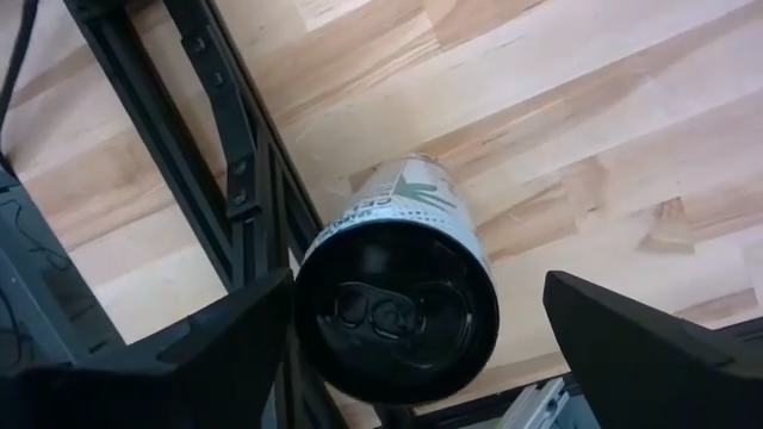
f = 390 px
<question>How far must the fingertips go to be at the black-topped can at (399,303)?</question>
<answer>0.4 inches</answer>
